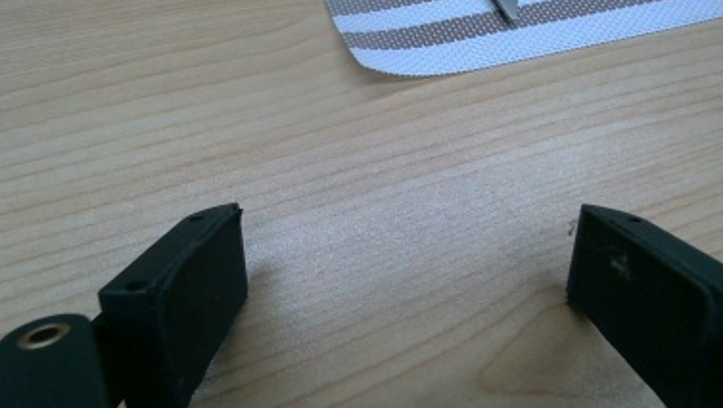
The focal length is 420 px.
The front-to-back separation from point (702, 261) back to point (353, 106) is 0.067 metres.
The distance of point (697, 387) from point (653, 39) is about 0.132 metres.
From point (353, 106) to point (702, 261) it is 0.097 metres.
